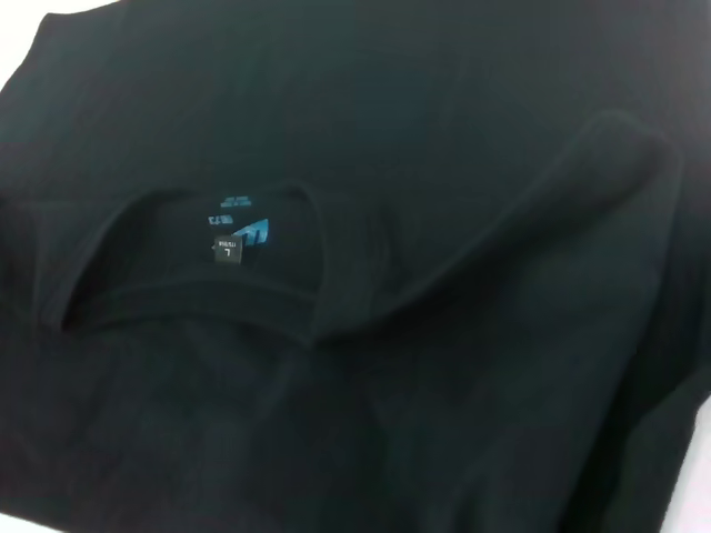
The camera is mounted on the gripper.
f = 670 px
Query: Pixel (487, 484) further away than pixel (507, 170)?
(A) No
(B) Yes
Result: A
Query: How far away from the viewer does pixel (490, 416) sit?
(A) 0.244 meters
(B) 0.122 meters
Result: A
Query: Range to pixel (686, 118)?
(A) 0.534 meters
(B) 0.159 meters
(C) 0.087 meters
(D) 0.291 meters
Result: D
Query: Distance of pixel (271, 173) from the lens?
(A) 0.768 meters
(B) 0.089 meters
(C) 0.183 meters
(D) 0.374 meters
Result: D
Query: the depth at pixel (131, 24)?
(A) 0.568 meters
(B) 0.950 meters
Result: A
